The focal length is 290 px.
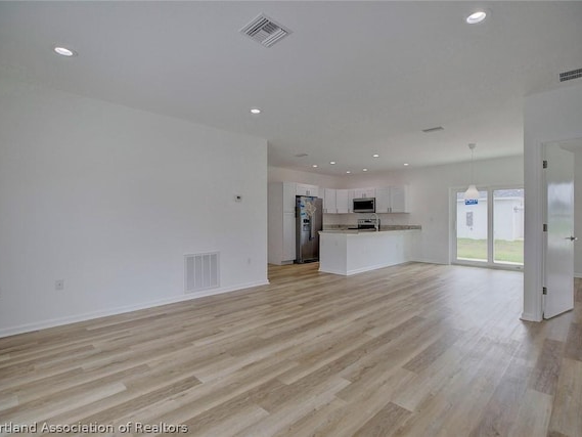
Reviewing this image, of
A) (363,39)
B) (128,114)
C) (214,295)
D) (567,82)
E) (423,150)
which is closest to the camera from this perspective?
(363,39)

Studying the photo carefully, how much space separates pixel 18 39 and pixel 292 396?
11.8 ft

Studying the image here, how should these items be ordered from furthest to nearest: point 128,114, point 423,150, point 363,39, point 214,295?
point 423,150 > point 214,295 > point 128,114 > point 363,39

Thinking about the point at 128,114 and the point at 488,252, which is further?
the point at 488,252

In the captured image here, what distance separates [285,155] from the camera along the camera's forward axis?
6794mm

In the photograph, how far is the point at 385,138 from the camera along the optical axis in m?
5.31

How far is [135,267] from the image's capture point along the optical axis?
4031 millimetres

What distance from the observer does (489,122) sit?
4.37 m

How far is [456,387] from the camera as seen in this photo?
6.93 feet

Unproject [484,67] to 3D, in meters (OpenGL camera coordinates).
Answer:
(1.90, 1.49, -2.80)

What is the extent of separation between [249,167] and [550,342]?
4719mm

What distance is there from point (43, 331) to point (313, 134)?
4.57 meters

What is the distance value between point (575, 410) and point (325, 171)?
25.8 ft

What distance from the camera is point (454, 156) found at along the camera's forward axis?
6.70 m

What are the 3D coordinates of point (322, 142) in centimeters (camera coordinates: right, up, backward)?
(63, 148, -565)

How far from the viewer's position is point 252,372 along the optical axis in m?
2.38

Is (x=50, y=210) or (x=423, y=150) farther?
(x=423, y=150)

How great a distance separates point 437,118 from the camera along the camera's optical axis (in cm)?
422

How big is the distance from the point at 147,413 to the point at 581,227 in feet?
27.0

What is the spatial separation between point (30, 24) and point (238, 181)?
126 inches

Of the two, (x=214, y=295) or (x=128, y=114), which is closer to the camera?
(x=128, y=114)

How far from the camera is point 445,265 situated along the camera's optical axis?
7.64 meters

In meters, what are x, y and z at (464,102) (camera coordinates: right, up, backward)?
(2.23, 1.48, -3.65)
